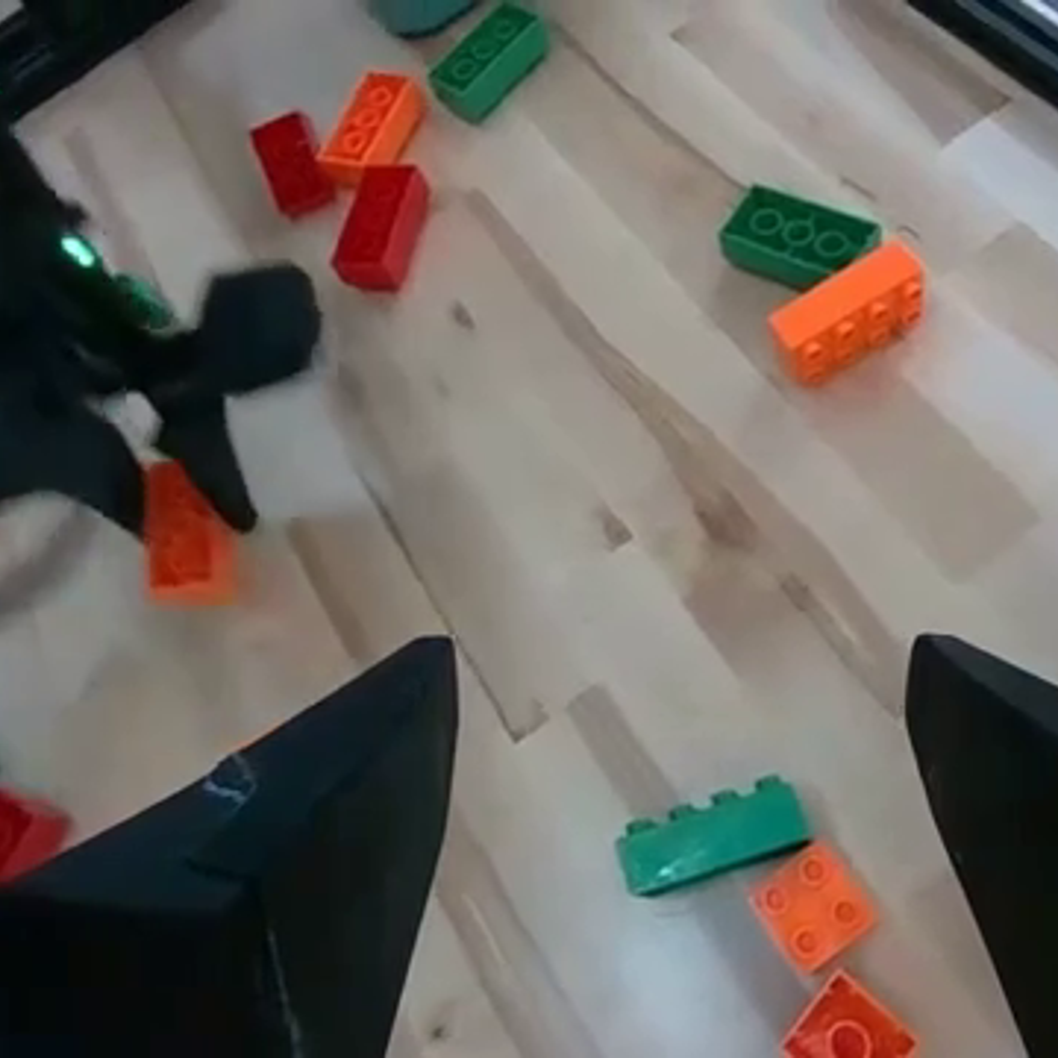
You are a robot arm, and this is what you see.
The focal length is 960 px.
* **longest extent of the orange block at (850, 312):** 66 millimeters
* **estimated width of the orange block at (850, 312):** 37 millimeters
* **depth at the orange block at (850, 312):** 386 millimeters
* **distance between the orange block at (850, 312) and the green block at (709, 839):** 211 millimeters
